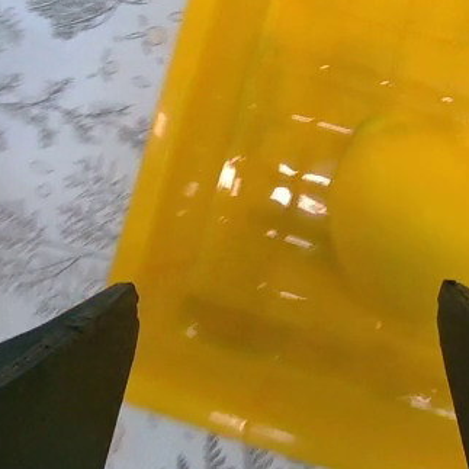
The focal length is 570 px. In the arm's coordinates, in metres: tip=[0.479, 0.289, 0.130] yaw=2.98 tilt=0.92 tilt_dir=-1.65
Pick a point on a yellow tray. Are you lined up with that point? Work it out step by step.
Yellow tray: pixel (208, 231)
Where the gripper would land if lowered vertically: (314, 275)
Offset right in the image ≈ -0.048 m
Offset up in the image ≈ 0.020 m
Image right, in the arm's axes = (cos(yaw), sin(yaw)) = (cos(2.98), sin(2.98)) = (-0.987, 0.161)
Image up, in the arm's axes = (-sin(yaw), cos(yaw)) = (-0.161, -0.987)
Move = offset right × image right + offset up × image up = -0.048 × (-0.987, 0.161) + 0.020 × (-0.161, -0.987) = (0.044, -0.027) m
New position = tip + move = (0.479, 0.289) + (0.044, -0.027) = (0.523, 0.262) m
Length of the move = √(0.044² + (-0.027)²) = 0.052 m
Lined up (within 0.02 m)? 0.052 ≥ 0.02, so no
